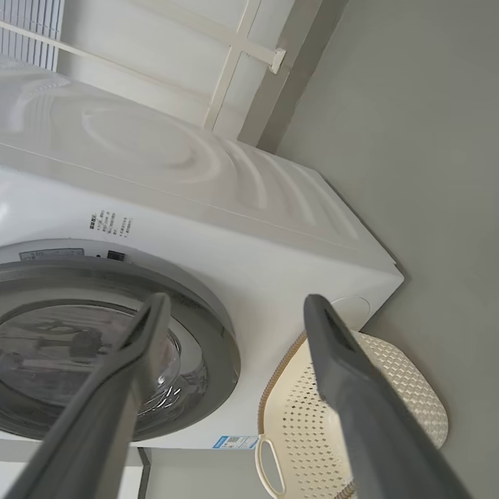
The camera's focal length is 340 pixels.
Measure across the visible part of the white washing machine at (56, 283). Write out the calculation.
Physical size ≈ 64.0 cm
Edge pixels: (2, 437), (122, 98)
Size in the image = sqrt((122 - 2)^2 + (437 - 98)^2) = 360 px
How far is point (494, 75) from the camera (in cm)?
46.2
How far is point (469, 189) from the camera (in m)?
0.469
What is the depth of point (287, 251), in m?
0.452
